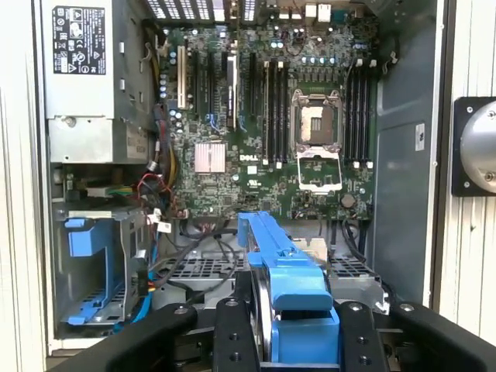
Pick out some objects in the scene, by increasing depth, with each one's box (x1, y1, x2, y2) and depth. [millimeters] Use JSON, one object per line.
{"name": "blue plastic drive bracket", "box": [238, 212, 339, 363], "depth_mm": 98}
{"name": "blue plastic drive bracket", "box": [64, 219, 119, 326], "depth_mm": 316}
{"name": "black RAM slot", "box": [192, 51, 202, 116], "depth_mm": 433}
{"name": "black RAM slot", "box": [267, 61, 275, 163], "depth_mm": 436}
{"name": "black RAM slot", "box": [207, 52, 215, 114], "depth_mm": 438}
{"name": "black RAM slot", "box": [281, 64, 289, 163], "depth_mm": 440}
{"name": "black RAM slot", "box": [249, 53, 258, 115], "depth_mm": 440}
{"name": "black RAM slot", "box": [274, 61, 282, 162], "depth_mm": 447}
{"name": "green motherboard", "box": [160, 15, 377, 219], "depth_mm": 447}
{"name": "black RAM slot", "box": [348, 67, 356, 160], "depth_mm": 451}
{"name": "black RAM slot", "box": [361, 68, 370, 161], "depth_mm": 451}
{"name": "black RAM slot", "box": [343, 71, 352, 160], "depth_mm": 452}
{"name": "black RAM slot", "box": [354, 67, 363, 160], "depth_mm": 455}
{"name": "black cable", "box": [330, 220, 338, 246], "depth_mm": 483}
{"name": "black cable", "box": [342, 220, 367, 263], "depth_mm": 484}
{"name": "black cable", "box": [358, 222, 367, 255], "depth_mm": 484}

